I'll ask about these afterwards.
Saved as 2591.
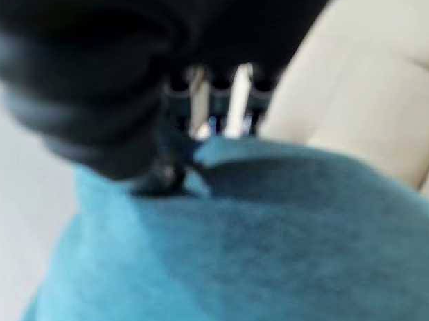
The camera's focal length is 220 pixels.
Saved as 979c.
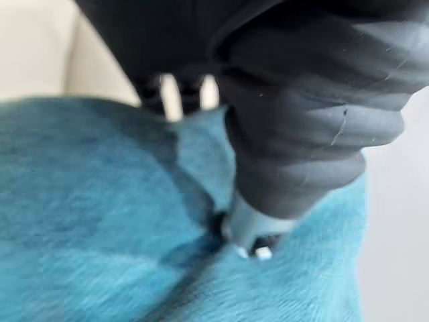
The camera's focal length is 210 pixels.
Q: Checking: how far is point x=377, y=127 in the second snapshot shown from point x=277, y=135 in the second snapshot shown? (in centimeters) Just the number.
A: 3
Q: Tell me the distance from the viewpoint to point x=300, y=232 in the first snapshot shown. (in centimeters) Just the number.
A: 9
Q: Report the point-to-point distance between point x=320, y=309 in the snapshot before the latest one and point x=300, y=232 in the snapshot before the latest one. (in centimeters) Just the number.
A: 3
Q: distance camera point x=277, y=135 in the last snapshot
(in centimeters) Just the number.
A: 6
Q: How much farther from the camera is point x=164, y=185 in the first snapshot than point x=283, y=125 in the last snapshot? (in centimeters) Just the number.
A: 3
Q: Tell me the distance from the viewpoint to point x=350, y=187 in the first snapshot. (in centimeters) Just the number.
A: 10
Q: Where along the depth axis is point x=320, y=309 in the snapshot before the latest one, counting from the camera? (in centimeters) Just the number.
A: 8
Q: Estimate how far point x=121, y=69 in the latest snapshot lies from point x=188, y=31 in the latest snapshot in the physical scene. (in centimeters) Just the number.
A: 4
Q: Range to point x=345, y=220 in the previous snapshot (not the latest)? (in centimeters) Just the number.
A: 9
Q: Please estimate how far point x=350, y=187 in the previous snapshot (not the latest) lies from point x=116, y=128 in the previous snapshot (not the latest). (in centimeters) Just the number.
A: 9
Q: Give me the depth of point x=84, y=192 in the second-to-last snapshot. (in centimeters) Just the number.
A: 9
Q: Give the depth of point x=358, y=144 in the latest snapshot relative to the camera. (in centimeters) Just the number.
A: 7
